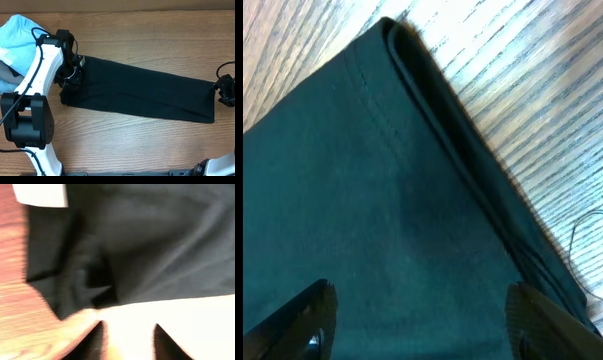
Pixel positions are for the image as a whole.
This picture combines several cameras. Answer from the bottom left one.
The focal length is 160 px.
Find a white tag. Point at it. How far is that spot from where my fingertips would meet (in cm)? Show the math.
Where the fingertips would meet: pixel (128, 328), depth ≈ 9.5 cm
White tag: pixel (41, 194), depth ≈ 12.2 cm
Ahead = object depth - fingertip depth = 12.2 - 9.5 = 2.7 cm
Right of the fingertips ≈ -6.8 cm
Down from the fingertips ≈ -9.5 cm
Distance = √(ahead² + right² + down²) = √(2.7² + (-6.8)² + (-9.5)²) = 12.0 cm
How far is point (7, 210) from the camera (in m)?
0.125
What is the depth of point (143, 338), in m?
0.245
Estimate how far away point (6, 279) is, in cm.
15.7
